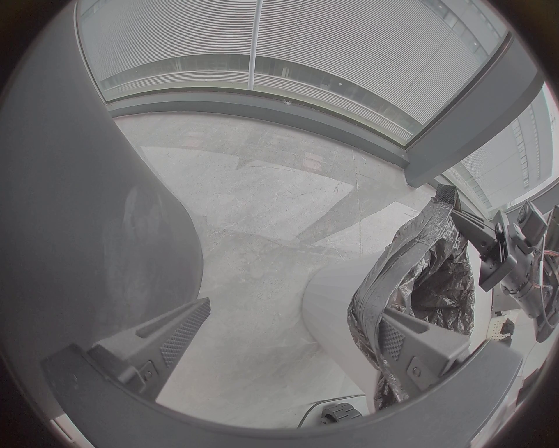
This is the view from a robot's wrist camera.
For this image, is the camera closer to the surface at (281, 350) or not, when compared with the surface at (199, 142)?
Yes.
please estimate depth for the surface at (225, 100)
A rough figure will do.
315 millimetres.
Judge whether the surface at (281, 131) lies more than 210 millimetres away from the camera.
Yes.
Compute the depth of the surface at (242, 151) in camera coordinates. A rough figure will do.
318 millimetres.
